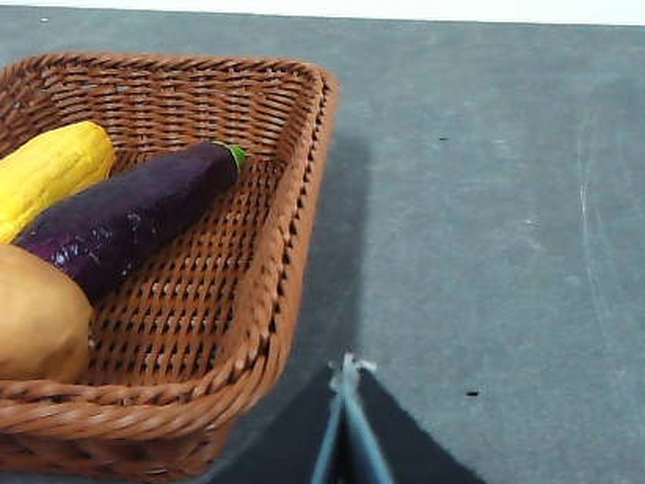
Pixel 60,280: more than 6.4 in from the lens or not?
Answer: yes
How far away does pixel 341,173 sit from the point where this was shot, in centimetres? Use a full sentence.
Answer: Pixel 341,173 appears at a camera distance of 44.5 cm.
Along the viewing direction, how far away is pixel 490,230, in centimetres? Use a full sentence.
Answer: Measured from the camera, pixel 490,230 is 39.1 cm away.
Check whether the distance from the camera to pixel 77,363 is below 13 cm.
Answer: no
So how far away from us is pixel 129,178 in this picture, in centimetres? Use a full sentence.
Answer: The z-distance from the camera to pixel 129,178 is 33.9 cm.
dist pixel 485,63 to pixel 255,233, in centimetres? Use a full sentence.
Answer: Pixel 485,63 and pixel 255,233 sit about 33.8 cm from each other.
